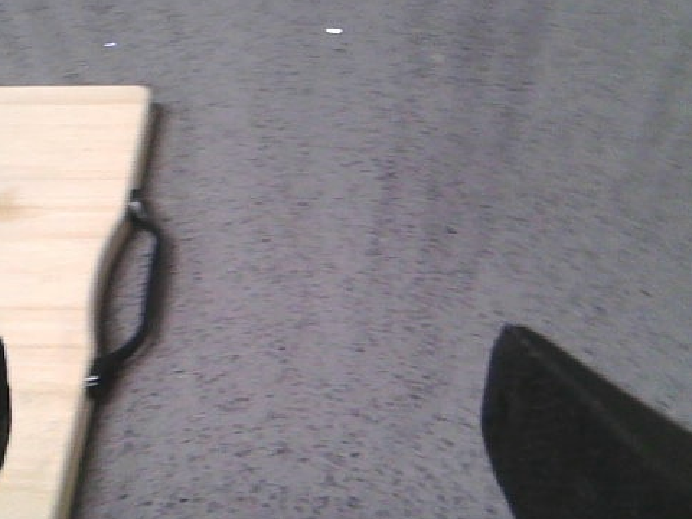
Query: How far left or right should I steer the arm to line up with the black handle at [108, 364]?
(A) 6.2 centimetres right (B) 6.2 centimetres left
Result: B
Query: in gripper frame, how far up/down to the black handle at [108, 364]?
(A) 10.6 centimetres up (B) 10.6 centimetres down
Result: B
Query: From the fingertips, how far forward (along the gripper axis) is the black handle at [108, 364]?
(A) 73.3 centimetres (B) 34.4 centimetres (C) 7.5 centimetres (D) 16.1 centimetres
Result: D
